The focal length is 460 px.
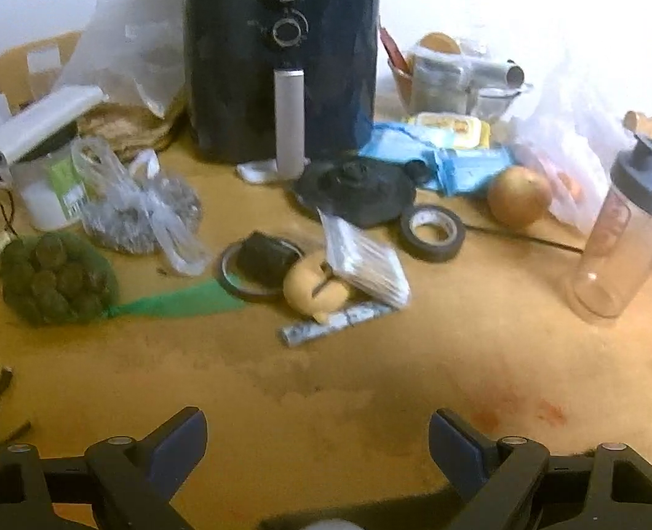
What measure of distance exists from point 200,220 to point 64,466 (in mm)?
461

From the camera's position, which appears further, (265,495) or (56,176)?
(56,176)

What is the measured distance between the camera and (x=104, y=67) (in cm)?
57.3

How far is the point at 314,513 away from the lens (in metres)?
0.225

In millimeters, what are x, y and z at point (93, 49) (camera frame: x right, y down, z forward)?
(-381, -369, 633)

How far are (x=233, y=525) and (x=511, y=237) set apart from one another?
440 millimetres

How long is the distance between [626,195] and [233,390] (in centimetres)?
38.1

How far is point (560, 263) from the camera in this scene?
19.73 inches

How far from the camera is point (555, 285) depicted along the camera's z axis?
472 mm

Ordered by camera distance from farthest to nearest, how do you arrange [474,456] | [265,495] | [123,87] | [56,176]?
[123,87] > [56,176] > [265,495] > [474,456]

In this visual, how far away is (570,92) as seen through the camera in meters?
0.522

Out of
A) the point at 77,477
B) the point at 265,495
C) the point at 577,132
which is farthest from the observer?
the point at 577,132

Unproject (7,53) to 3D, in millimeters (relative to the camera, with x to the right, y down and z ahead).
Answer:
(-638, -452, 694)

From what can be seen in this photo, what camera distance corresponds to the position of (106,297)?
40.1 cm

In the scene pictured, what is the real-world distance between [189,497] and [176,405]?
81 millimetres

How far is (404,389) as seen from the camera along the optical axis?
1.209ft

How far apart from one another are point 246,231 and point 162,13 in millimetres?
506

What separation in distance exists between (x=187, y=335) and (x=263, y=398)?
0.097 m

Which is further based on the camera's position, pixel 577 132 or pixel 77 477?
pixel 577 132

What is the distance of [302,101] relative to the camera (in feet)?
1.618

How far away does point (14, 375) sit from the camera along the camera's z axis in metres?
0.349

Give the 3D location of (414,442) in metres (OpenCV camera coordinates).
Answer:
(0.069, 0.136, 0.333)

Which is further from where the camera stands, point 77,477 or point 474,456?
point 474,456
